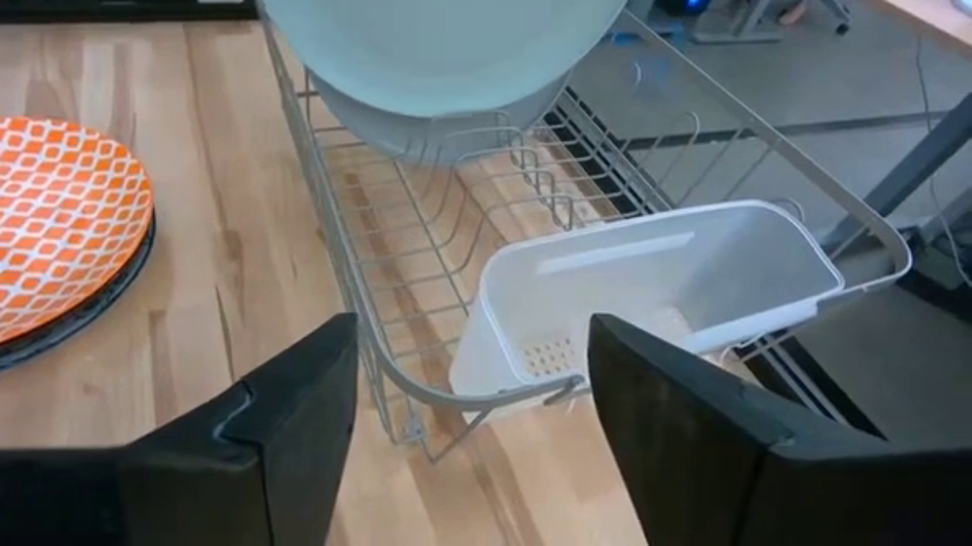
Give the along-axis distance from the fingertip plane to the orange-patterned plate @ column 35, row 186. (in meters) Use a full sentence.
The along-axis distance from the fingertips to the orange-patterned plate @ column 35, row 186 works out to 0.272 m.
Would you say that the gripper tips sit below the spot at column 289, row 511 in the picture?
No.
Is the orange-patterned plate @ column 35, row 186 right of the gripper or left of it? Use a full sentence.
With the gripper as reference, the orange-patterned plate @ column 35, row 186 sits to the left.
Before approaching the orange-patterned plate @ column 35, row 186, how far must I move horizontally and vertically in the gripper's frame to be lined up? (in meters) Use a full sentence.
In the gripper frame, pointing the fingers straight at the orange-patterned plate @ column 35, row 186 calls for a shift of 0.300 m to the left and 0.035 m down.
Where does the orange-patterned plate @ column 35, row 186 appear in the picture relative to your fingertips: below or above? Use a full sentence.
The orange-patterned plate @ column 35, row 186 appears above the fingertips in the picture.
